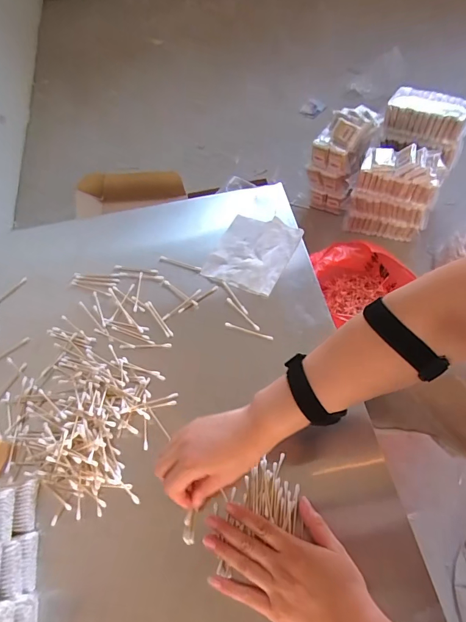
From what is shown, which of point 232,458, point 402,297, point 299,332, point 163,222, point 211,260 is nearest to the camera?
point 402,297

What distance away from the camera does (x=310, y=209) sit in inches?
49.73

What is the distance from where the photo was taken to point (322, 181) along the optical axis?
3.903 ft

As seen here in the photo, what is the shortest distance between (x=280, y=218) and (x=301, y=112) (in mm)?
1053

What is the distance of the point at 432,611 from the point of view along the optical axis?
0.370 m

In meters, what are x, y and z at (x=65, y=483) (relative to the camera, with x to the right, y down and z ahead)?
(-0.195, 0.203, 0.459)

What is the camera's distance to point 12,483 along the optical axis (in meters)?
0.459

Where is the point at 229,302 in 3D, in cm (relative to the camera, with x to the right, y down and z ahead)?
(-0.3, -1.2, 58.3)

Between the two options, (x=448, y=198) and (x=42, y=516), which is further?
(x=448, y=198)

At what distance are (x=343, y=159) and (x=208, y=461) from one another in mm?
939

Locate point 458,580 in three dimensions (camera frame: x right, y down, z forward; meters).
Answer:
(0.446, 0.533, 0.731)

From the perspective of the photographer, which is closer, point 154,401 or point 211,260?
point 154,401

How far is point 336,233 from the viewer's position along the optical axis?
120.6 cm

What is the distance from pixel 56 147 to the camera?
1646mm

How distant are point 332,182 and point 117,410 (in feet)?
3.116

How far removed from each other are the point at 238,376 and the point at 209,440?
0.135 meters

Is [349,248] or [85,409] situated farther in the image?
[349,248]

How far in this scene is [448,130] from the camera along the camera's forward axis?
3.251 ft

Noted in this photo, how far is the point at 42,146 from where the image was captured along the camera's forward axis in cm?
158.2

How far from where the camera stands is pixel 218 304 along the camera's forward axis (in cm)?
58.2

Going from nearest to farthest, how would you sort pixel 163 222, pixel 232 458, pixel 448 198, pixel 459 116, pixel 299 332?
pixel 232 458 < pixel 299 332 < pixel 163 222 < pixel 459 116 < pixel 448 198

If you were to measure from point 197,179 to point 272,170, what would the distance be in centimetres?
30.3

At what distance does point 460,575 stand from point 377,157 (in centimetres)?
95.7
